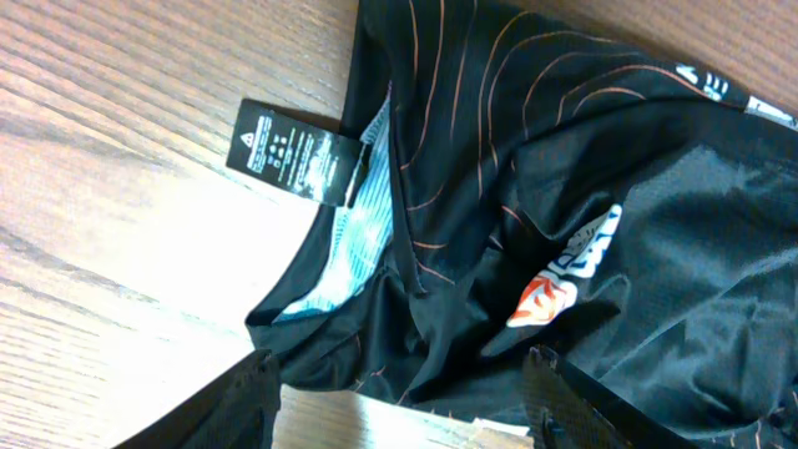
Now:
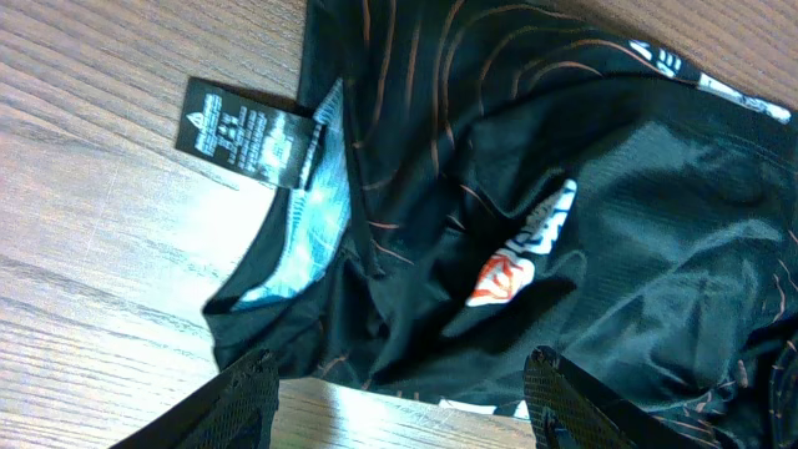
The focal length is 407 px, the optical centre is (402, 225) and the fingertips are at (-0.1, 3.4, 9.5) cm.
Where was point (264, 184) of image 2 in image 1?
[309, 201]
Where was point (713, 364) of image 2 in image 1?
[762, 394]
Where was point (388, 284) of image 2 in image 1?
[429, 303]
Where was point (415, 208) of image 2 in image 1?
[458, 229]
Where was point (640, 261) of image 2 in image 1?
[684, 285]
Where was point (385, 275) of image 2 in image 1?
[427, 293]
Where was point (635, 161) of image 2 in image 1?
[680, 185]
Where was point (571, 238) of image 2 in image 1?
[615, 262]
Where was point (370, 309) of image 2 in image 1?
[409, 327]
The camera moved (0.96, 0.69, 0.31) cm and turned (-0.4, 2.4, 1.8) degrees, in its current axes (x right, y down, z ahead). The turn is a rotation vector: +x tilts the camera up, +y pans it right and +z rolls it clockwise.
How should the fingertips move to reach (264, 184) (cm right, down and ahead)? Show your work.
In image 1: (309, 201)
Lens distortion: small
Corrected for the turn = (309, 201) rotated by (0.4, -2.4, -1.8) degrees = (290, 201)
Parallax in x = 290 − 264 = 26 px
Pixels from centre = 290 − 402 = -112 px
Depth = (focal length × move right − pixels from centre × move ahead) / parallax = (407 × 0.96 − (-112) × 0.31) / 26 = (390.72 − (-34.72)) / 26 = 425.44 / 26 = 16.4 cm
Right of the camera = (x − centre x) × depth / focal length = (264 − 402) × 16.4 / 407 = -5.6 cm
Down from the camera = (y − centre y) × depth / focal length = (184 − 225) × 16.4 / 407 = -1.7 cm
Offset = (right, down, depth) − fingertips = (-5.6, -1.7, 16.4) − (-0.1, 3.4, 9.5) = (-5.5, -5.1, 6.9) cm
Between the fingers? no
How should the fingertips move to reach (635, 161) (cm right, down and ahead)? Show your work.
In image 1: (680, 185)
Lens distortion: small
Corrected for the turn = (680, 185) rotated by (0.4, -2.4, -1.8) degrees = (654, 175)
Parallax in x = 654 − 635 = 19 px
Pixels from centre = 654 − 402 = 252 px
Depth = (focal length × move right − pixels from centre × move ahead) / parallax = (407 × 0.96 − 252 × 0.31) / 19 = (390.72 − 78.12) / 19 = 312.6 / 19 = 16.5 cm
Right of the camera = (x − centre x) × depth / focal length = (635 − 402) × 16.5 / 407 = 9.4 cm
Down from the camera = (y − centre y) × depth / focal length = (161 − 225) × 16.5 / 407 = -2.6 cm
Offset = (right, down, depth) − fingertips = (9.4, -2.6, 16.5) − (-0.1, 3.4, 9.5) = (9.5, -6.0, 7.0) cm
Between the fingers? no
